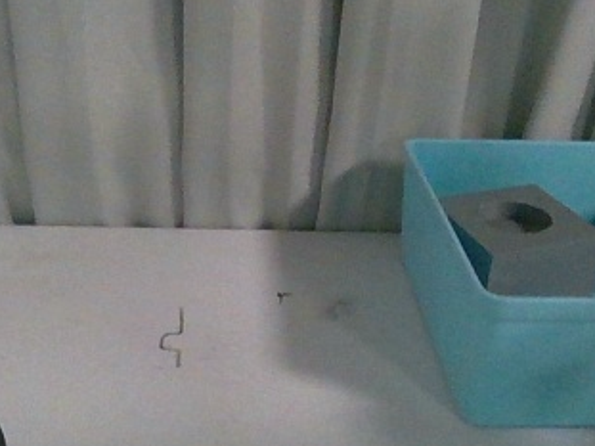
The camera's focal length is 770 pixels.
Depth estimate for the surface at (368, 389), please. 0.511 m.
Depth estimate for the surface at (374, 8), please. 0.580 m.
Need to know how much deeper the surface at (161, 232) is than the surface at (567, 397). 0.208 m.
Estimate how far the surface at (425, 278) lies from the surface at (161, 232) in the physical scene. 0.246 m.
